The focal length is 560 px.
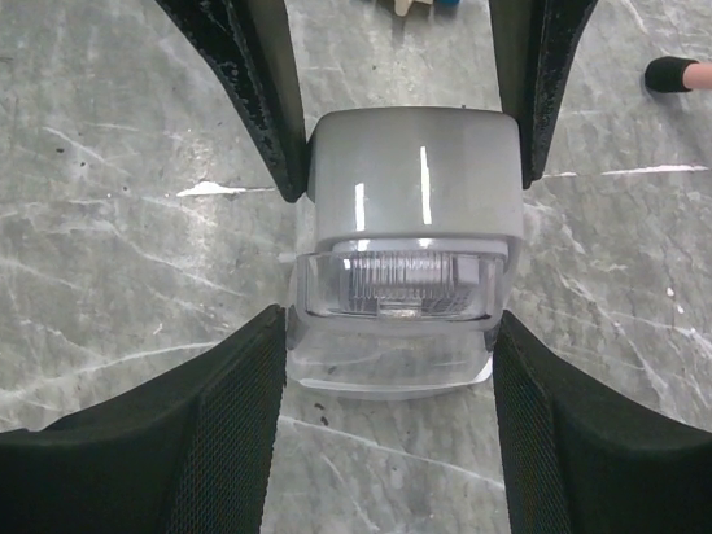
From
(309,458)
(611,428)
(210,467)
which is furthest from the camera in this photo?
(309,458)

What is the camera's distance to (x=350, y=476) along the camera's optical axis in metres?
0.284

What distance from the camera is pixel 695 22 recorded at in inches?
12.21

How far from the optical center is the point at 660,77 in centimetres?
29.2

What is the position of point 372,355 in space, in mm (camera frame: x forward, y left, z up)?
(131, -4, -20)

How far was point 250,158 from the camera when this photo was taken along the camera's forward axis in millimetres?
306

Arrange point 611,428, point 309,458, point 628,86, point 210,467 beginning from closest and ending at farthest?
1. point 611,428
2. point 210,467
3. point 309,458
4. point 628,86

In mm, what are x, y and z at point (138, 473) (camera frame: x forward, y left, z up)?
(71, 26, -25)

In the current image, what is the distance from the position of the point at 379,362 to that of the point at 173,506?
62 millimetres

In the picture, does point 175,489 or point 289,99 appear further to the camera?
point 289,99

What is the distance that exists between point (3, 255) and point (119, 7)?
0.147 m

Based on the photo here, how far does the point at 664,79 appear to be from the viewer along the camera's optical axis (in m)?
0.290

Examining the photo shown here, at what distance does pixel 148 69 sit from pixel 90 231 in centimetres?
9.3

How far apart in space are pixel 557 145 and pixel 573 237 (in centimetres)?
5.3

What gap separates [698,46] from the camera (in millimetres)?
308

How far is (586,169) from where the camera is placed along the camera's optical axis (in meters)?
0.301

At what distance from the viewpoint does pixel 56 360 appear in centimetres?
29.5

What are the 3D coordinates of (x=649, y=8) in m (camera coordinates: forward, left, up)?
(0.312, -0.173, 0.153)

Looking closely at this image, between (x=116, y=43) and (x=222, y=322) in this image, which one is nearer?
(x=222, y=322)

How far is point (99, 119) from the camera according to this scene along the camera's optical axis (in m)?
0.310

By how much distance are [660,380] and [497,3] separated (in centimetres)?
24.7

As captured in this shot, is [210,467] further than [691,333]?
No

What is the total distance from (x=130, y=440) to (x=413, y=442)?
0.232m
